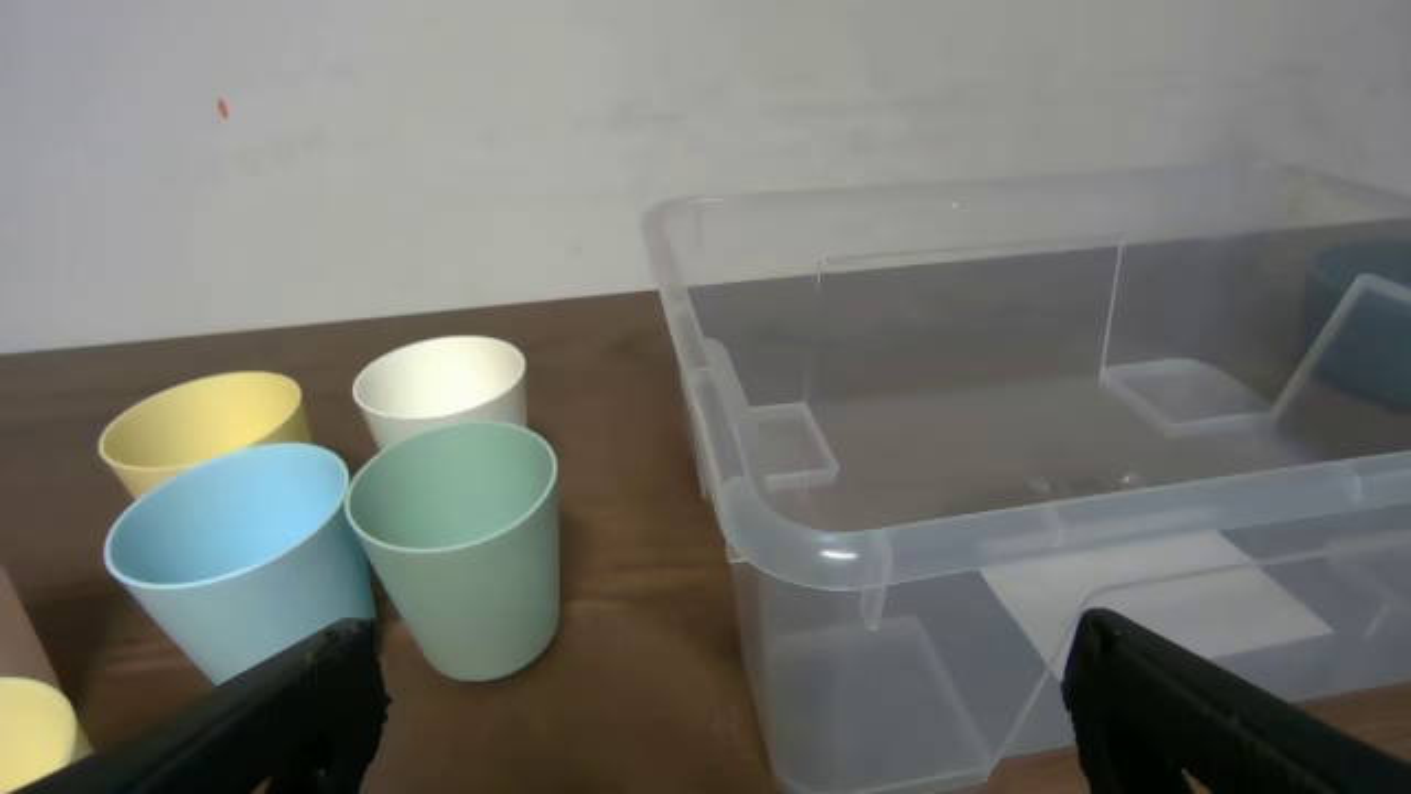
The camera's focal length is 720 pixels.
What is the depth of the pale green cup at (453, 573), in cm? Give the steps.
True size: about 10.1 cm
Edges: (450, 427), (456, 678)
Size in pixels = sqrt((456 - 450)^2 + (678 - 427)^2) = 251 px
Distance from the camera = focal length * true size / size in pixels = 720 * 10.1 / 251 = 29.0 cm
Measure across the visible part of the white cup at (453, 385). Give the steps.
True size: about 7.6 cm
Edges: (357, 402), (524, 373)
Size in pixels = sqrt((524 - 357)^2 + (402 - 373)^2) = 169 px
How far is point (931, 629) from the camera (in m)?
0.19
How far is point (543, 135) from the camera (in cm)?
53.9
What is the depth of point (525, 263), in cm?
59.0
